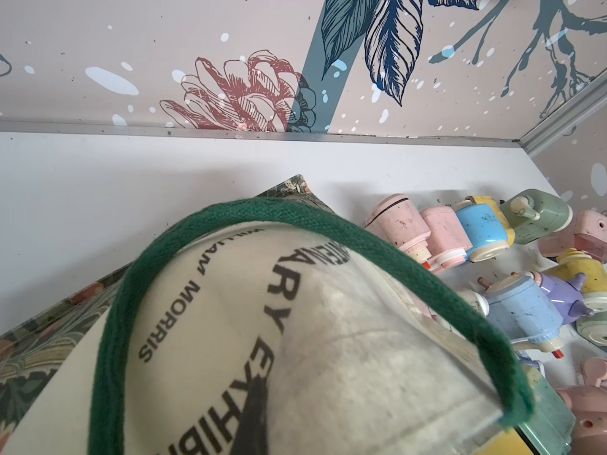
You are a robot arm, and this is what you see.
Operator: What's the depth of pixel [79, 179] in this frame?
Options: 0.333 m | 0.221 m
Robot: 0.333 m
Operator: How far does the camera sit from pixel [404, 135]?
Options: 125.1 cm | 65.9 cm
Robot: 65.9 cm
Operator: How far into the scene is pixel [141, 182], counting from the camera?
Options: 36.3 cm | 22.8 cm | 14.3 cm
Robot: 36.3 cm
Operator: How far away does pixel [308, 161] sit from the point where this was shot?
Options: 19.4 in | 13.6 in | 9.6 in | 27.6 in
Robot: 19.4 in
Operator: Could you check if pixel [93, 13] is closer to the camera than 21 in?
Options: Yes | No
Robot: Yes
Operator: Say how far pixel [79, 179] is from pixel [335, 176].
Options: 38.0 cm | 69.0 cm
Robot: 38.0 cm
